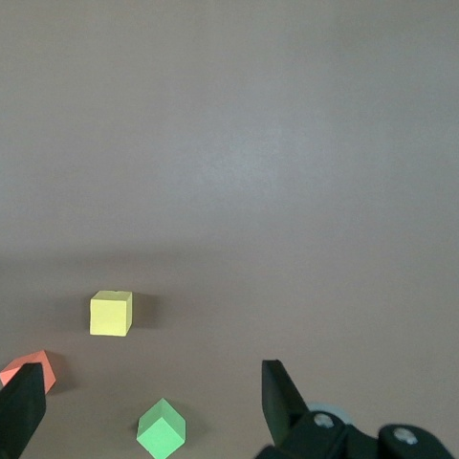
Would the gripper still be short of the yellow block at (111, 306) after advancing 700 millimetres in the direction it points? no
Looking at the image, is the yellow block at (111, 306) situated on the gripper's left or right? left
